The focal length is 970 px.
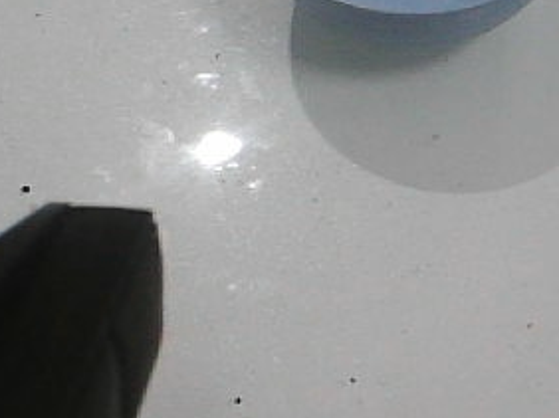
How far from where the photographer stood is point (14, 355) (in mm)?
92

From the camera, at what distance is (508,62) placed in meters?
0.382

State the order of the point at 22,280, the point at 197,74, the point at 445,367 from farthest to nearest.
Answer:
1. the point at 197,74
2. the point at 445,367
3. the point at 22,280

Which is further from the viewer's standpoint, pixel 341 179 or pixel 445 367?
pixel 341 179

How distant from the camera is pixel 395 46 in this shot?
392mm

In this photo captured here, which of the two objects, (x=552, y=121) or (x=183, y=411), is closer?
(x=183, y=411)

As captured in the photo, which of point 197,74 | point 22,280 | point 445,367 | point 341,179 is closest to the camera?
point 22,280

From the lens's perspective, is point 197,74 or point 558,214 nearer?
point 558,214

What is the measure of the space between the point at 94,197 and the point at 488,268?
0.148m

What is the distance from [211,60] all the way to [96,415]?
12.45 inches

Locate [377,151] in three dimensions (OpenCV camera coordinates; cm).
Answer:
(3.7, -2.1, 37.1)

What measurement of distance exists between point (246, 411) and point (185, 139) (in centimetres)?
10.7

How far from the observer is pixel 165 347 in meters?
0.347

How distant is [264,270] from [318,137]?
5.7 cm

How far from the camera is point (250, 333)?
34.5 centimetres

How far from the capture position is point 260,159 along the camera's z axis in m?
0.375

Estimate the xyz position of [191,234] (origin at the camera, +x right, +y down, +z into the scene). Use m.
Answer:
(-0.032, 0.009, 0.364)

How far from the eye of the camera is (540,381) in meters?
0.325

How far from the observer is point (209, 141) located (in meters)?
0.381

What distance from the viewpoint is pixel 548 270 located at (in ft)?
1.120

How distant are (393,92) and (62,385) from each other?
0.306m

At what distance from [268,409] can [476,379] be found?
69mm

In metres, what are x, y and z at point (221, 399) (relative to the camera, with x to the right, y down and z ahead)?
(-0.018, 0.061, 0.337)
